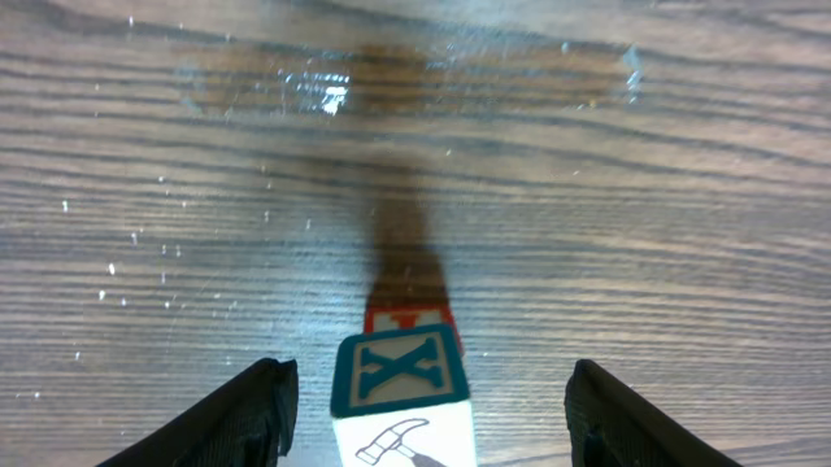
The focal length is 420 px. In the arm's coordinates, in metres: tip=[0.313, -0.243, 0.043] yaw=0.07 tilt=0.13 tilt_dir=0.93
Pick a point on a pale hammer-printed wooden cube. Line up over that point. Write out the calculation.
Pale hammer-printed wooden cube: at (403, 413)
Spot straight below the gripper: (412, 383)
Offset right in the picture ≈ -0.002 m
Offset up in the picture ≈ -0.001 m
Picture right, in the arm's axes = (cos(yaw), sin(yaw)) = (cos(0.07), sin(0.07)) = (0.998, 0.070)
Picture up, in the arm's axes = (-sin(yaw), cos(yaw)) = (-0.070, 0.998)
Move = offset right × picture right + offset up × picture up = -0.002 × (0.998, 0.070) + (-0.001) × (-0.070, 0.998) = (-0.002, -0.001) m
Target = tip + move = (0.313, -0.243) + (-0.002, -0.001) = (0.311, -0.244) m
Length of the move = √((-0.002)² + (-0.001)²) = 0.002 m
Lined up before moving (within 0.02 m)? 0.002 < 0.02, so yes
